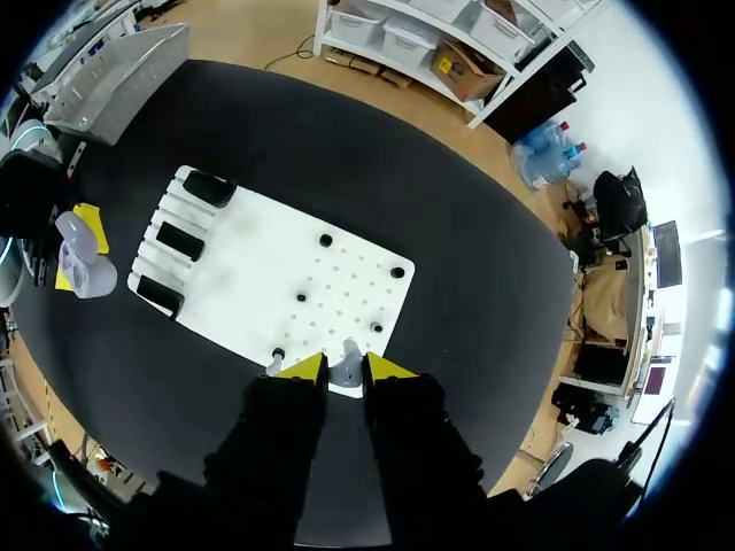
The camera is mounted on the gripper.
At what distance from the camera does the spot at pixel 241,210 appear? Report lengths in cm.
Roughly 22.5 cm.
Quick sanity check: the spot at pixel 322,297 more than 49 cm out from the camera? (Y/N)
N
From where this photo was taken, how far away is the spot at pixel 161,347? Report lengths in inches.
It's about 7.7 in away.
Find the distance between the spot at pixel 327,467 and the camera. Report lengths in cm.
It's about 21.6 cm away.
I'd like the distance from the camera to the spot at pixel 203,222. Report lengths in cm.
21.5 cm, roughly.
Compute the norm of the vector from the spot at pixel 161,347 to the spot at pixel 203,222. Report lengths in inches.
Looks like 5.8 in.
